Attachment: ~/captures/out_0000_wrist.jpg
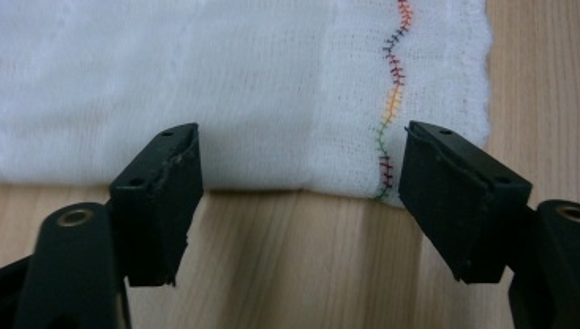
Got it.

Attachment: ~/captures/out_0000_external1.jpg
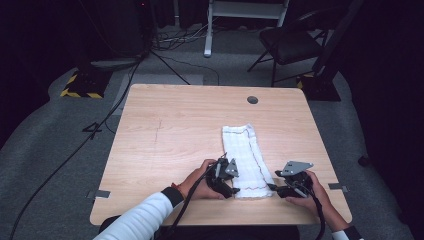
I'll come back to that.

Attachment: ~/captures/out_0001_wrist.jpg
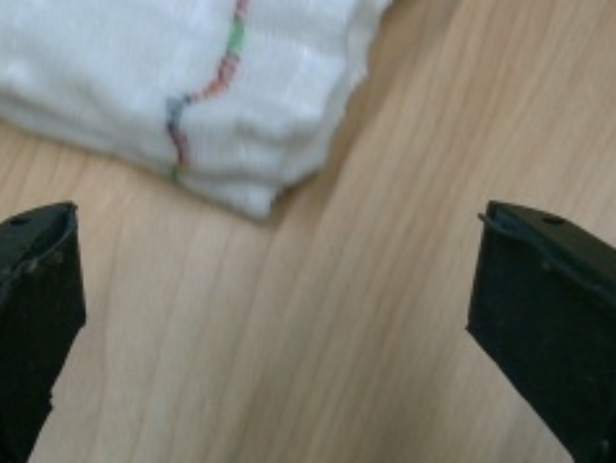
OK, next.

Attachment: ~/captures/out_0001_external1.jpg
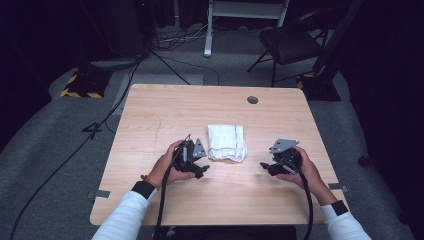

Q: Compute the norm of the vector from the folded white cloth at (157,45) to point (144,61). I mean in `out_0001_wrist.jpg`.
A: 0.6 cm.
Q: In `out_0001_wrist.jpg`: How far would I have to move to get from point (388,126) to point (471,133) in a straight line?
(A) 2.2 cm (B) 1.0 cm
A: A
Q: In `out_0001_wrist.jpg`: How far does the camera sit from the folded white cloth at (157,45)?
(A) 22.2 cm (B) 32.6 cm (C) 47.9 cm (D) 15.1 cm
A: D
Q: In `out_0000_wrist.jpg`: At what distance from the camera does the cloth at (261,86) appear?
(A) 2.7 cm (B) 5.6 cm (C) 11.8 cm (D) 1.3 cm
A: C
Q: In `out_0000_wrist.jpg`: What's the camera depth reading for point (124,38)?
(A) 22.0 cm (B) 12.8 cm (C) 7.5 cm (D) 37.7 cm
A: B
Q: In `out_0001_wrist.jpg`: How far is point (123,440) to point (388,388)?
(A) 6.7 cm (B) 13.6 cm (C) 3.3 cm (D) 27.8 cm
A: A
